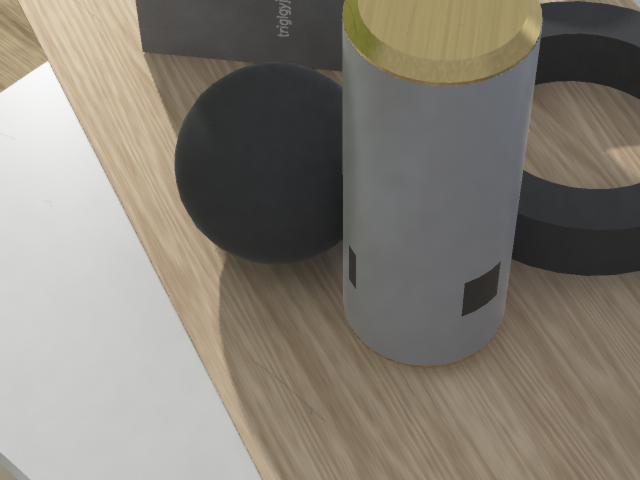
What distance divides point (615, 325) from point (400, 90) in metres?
0.146

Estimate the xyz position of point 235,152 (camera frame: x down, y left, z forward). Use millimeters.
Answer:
(-27, 26, 467)

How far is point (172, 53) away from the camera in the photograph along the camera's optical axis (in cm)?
58.0

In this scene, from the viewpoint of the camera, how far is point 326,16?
0.553 metres

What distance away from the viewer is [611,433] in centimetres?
46.9

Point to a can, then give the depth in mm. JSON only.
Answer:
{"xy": [433, 169], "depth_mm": 410}

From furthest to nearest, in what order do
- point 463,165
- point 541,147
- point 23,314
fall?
point 541,147
point 23,314
point 463,165

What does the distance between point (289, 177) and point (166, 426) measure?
0.287ft

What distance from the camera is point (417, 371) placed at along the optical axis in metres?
0.485

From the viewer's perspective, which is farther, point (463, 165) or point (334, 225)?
point (334, 225)

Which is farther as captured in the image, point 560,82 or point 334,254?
point 560,82

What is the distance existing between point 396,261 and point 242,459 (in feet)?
0.263

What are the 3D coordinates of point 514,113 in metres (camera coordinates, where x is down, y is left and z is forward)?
(-0.034, -0.052, 0.405)

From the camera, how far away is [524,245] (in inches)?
19.92

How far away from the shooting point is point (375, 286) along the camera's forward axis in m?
0.459

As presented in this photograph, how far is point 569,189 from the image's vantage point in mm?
502

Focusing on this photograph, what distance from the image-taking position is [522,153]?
0.428 m

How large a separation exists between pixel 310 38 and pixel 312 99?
0.094 m
